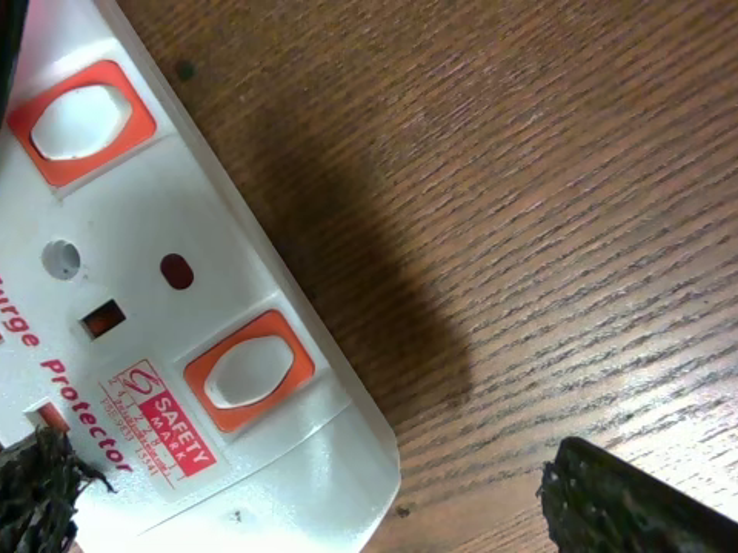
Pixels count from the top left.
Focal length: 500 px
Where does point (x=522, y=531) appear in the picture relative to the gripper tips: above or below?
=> below
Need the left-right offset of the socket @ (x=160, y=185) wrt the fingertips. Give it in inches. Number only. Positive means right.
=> -1.2
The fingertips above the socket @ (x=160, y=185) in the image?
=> no
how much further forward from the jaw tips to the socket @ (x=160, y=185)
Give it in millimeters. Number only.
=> 20
